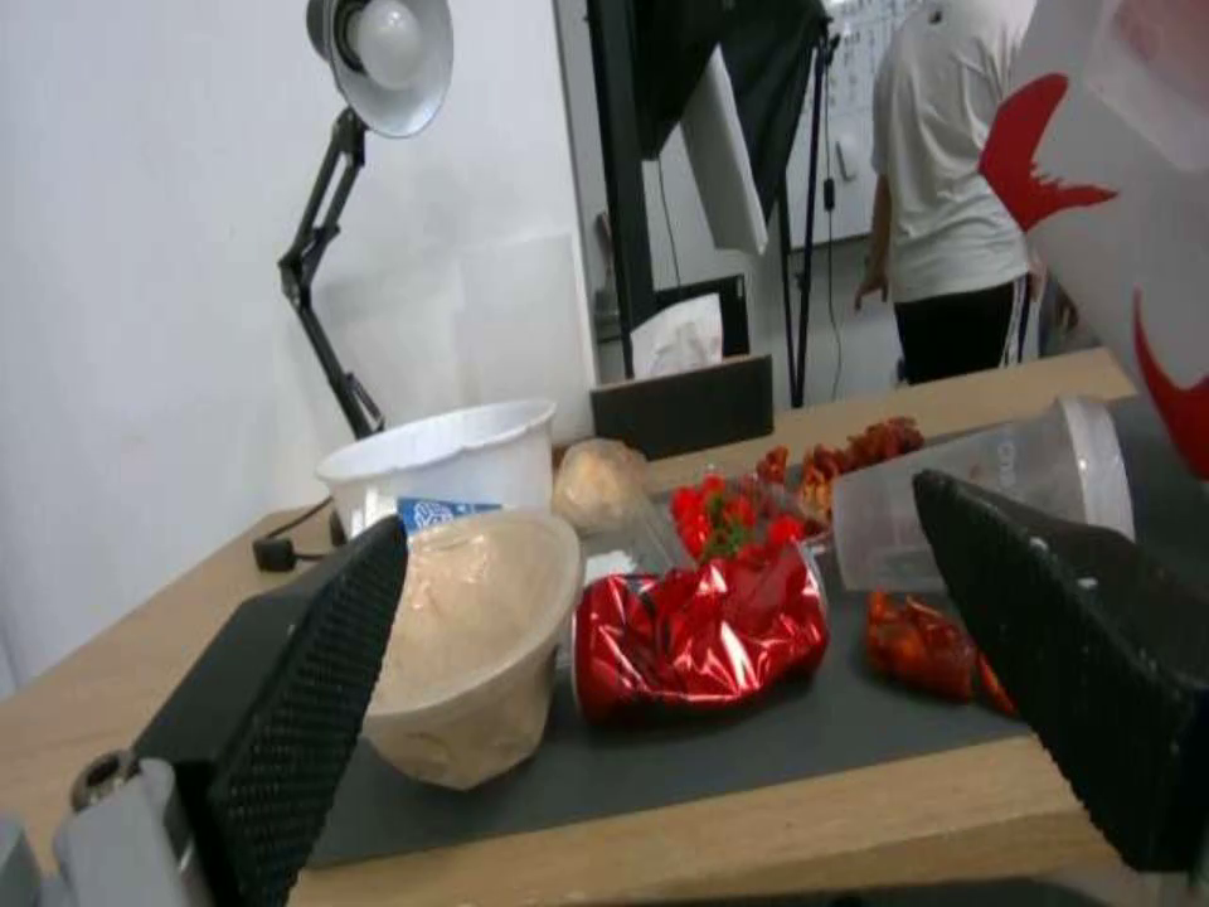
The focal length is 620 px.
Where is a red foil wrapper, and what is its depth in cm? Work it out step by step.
Pixel: (686, 640)
Endpoints: (574, 659), (825, 613)
Span in the image = sqrt((825 - 574)^2 + (659 - 613)^2) = 255 px
Physical span ≈ 12.7 cm
Depth = focal length * physical span / span in the image = 620 * 12.7 / 255 = 30.9 cm
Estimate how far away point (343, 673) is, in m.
0.090
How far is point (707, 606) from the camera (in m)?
0.337
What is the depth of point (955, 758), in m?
0.266
